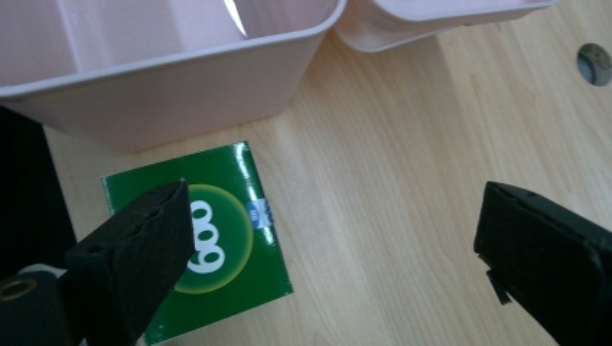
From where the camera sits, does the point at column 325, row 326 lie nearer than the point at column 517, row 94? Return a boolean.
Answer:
True
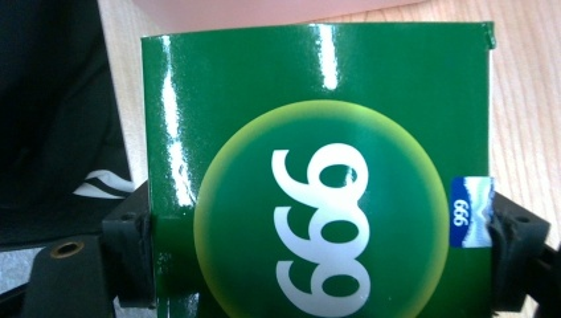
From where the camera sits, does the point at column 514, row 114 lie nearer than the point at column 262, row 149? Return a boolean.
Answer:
False
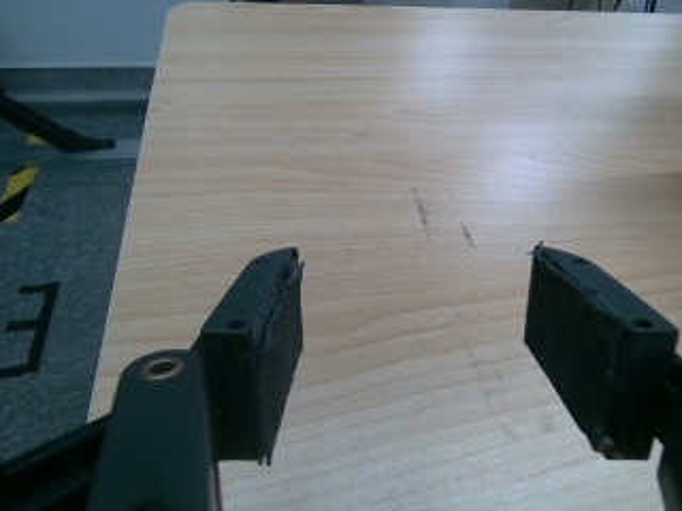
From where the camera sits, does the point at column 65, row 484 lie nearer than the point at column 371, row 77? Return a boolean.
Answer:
True
